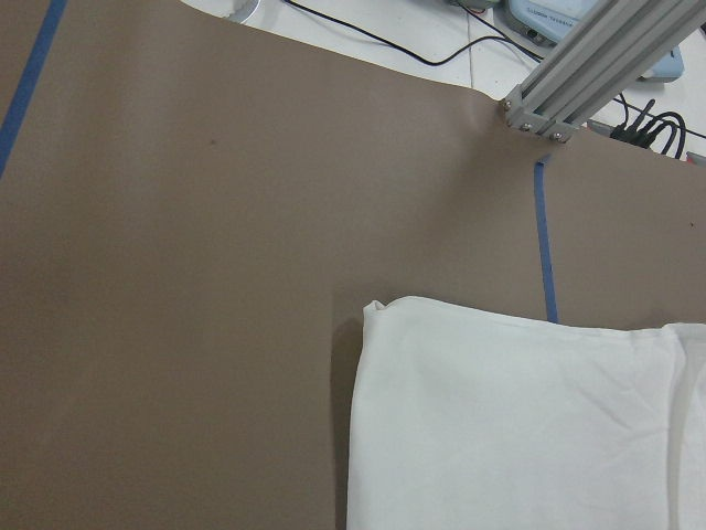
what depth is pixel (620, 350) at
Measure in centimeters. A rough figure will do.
41 centimeters, roughly.

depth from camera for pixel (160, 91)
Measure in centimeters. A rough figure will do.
Maybe 36 centimeters.

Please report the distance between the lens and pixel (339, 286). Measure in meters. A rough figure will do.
The depth is 0.35 meters.

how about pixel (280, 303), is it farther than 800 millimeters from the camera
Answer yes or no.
No

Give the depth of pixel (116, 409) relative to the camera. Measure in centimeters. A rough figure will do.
Somewhere near 28 centimeters.

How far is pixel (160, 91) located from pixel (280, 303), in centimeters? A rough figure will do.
Somewhere around 17 centimeters.

